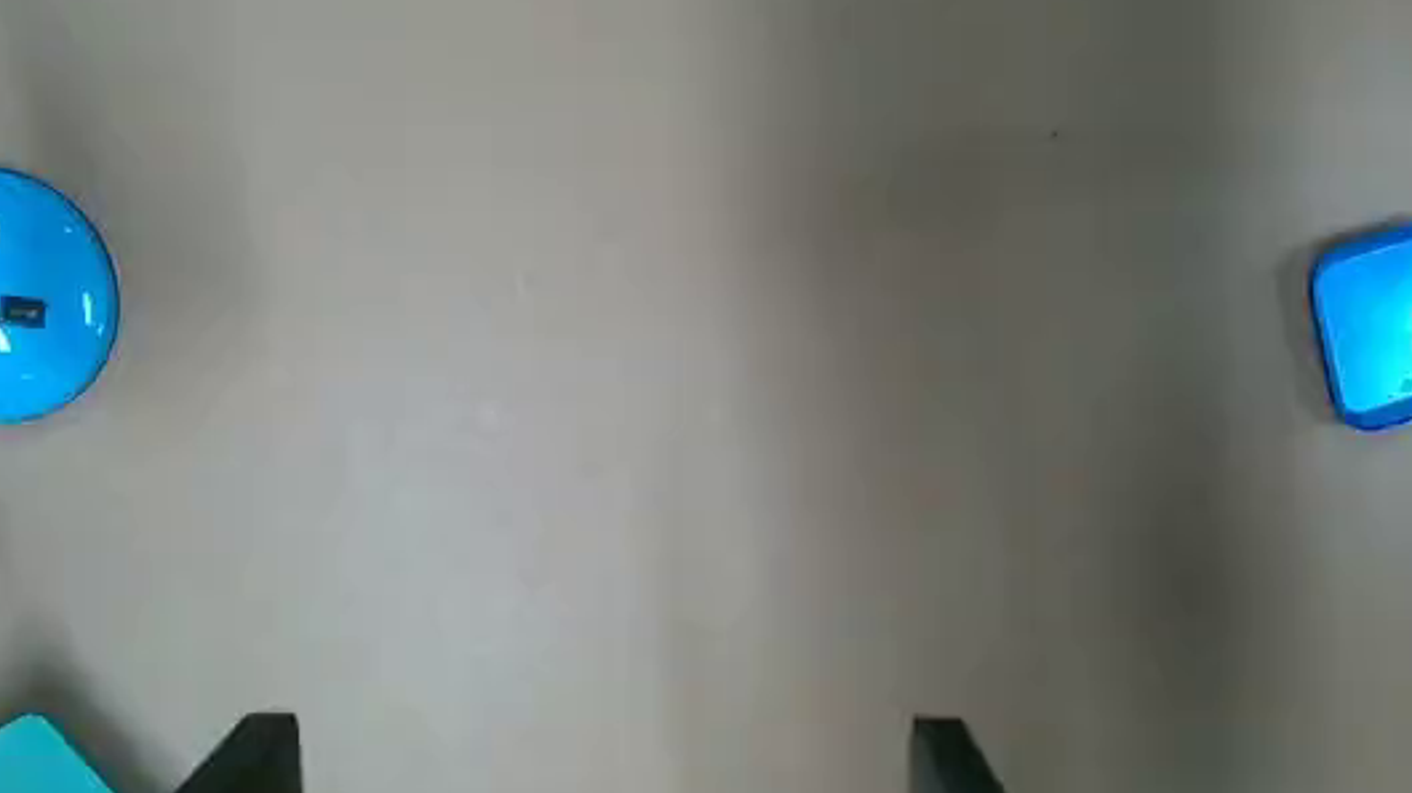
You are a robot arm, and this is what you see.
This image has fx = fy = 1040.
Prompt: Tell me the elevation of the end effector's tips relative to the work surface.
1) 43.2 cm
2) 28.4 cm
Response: 1

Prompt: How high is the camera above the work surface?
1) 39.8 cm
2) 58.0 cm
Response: 2

